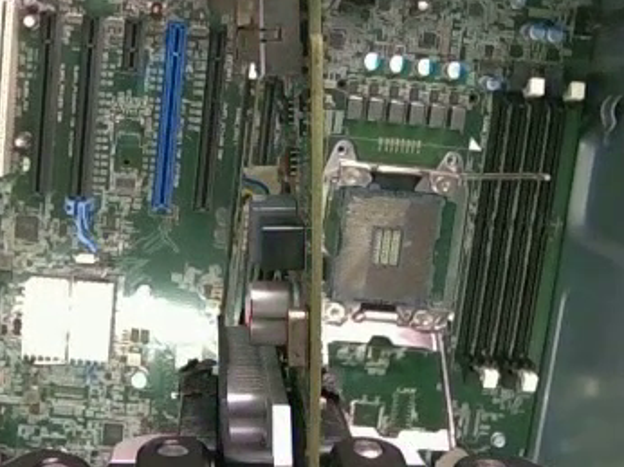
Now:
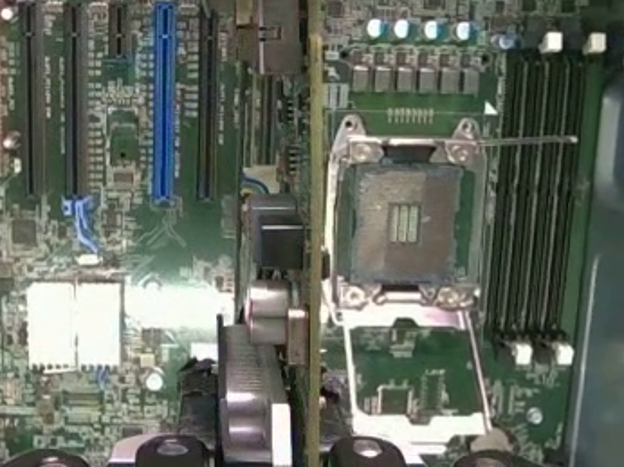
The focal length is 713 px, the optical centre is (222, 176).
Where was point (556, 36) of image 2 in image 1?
[539, 82]
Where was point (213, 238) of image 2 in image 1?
[206, 247]
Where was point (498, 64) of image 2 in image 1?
[485, 103]
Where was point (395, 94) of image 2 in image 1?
[387, 124]
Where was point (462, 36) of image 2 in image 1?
[453, 75]
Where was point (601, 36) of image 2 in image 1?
[581, 85]
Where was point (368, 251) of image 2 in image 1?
[351, 270]
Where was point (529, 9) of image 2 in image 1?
[516, 55]
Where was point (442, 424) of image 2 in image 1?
[410, 439]
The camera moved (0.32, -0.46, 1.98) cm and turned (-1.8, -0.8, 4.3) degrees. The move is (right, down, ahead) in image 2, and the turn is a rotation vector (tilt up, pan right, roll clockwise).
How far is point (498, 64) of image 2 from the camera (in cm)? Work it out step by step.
In image 1: (485, 103)
Lens distortion: small
Corrected for the turn = (485, 103) rotated by (1.8, 0.8, -4.3) degrees = (490, 60)
Disparity in x = 490 - 498 = -8 px, too small to triangulate
Depth ≈ 33.1 cm
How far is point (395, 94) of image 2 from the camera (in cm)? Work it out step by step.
In image 1: (387, 124)
Lens distortion: small
Corrected for the turn = (387, 124) rotated by (1.8, 0.8, -4.3) degrees = (393, 89)
Disparity in y = 89 - 94 = -5 px, too small to triangulate
Depth ≈ 33.3 cm
